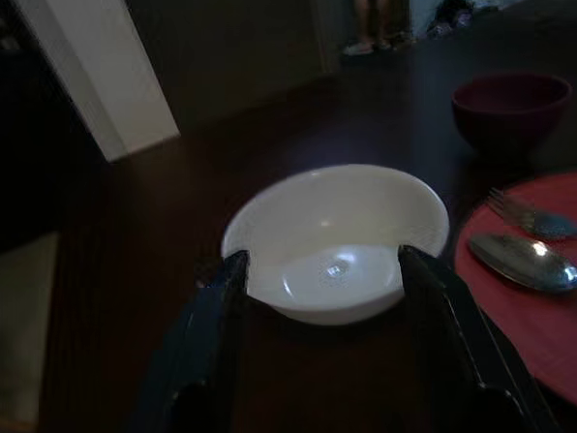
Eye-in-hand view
How far into the scene is the surface at x=54, y=342, counting from the camera (centimetres)? Digits only.
32.6

How far into the scene is the surface at x=17, y=425, counting from the camera (centimetres)? Digits only.
90.1

How far into the scene is the surface at x=291, y=228, counting from the camera (centimetres)? Digits only.
32.2

How far into the scene is the surface at x=106, y=316, counting from the camera (centimetres)? Digits only.
33.5

How far into the scene is the surface at x=517, y=284, counting from the camera (centimetres)? Digits only.
24.7

